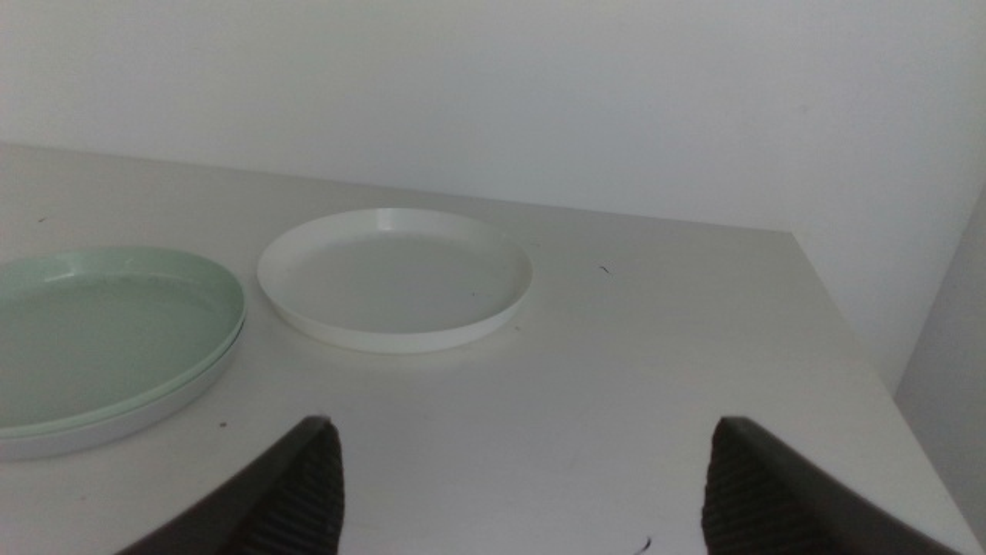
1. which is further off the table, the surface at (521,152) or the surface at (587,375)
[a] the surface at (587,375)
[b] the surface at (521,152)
[b] the surface at (521,152)
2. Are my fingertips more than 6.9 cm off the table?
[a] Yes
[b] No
[a] Yes
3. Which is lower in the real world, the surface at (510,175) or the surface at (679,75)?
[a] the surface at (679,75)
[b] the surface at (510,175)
[b] the surface at (510,175)
